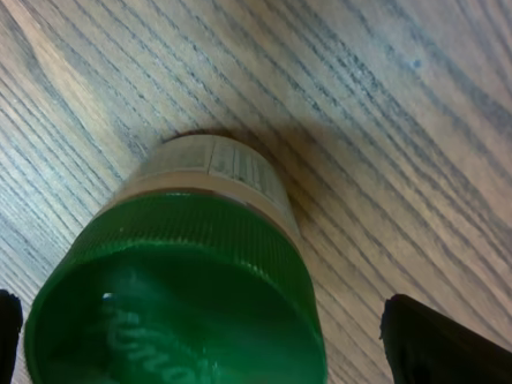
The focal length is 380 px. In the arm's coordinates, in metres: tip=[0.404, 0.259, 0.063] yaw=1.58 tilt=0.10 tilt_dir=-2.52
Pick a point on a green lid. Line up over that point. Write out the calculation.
Green lid: at (174, 302)
Where the gripper would land: (208, 312)
Offset right in the image ~ -0.006 m
Offset up in the image ~ 0.017 m
Image right, in the arm's axes = (cos(yaw), sin(yaw)) = (cos(1.58), sin(1.58)) = (-0.009, 1.000)
Image up, in the arm's axes = (-sin(yaw), cos(yaw)) = (-1.000, -0.009)
Move = offset right * image right + offset up * image up = -0.006 * (-0.009, 1.000) + 0.017 * (-1.000, -0.009) = (-0.017, -0.006) m
Goal = tip + move = (0.404, 0.259) + (-0.017, -0.006) = (0.387, 0.253) m
Length of the move = sqrt((-0.017)**2 + (-0.006)**2) = 0.018 m
Lined up before moving (within 0.02 m)? 0.018 < 0.02, so yes
